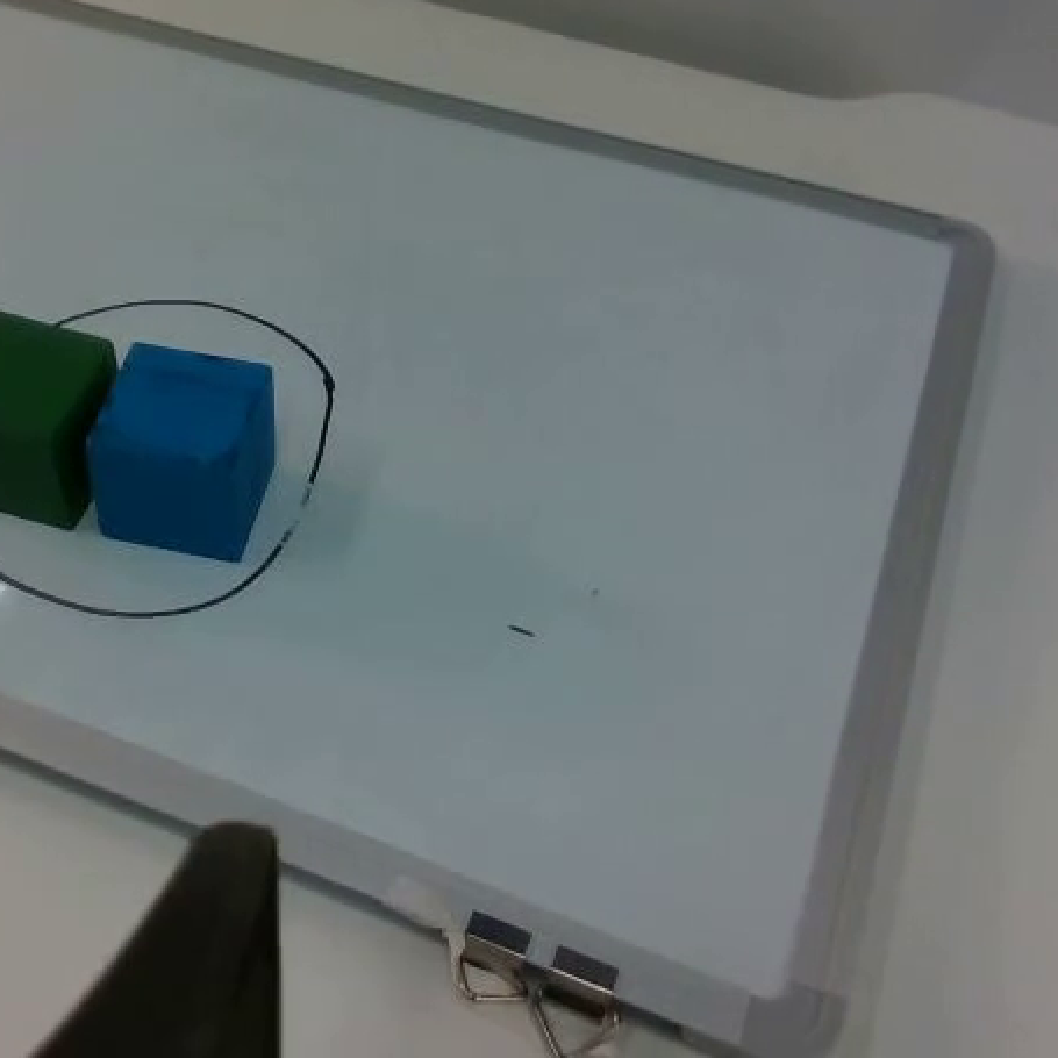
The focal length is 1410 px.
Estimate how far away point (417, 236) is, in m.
0.61
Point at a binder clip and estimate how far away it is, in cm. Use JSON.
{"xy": [535, 982], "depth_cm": 39.9}
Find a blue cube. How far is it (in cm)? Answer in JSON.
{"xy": [182, 447], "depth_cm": 45.4}
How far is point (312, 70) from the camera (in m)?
0.69
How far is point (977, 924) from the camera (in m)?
0.41
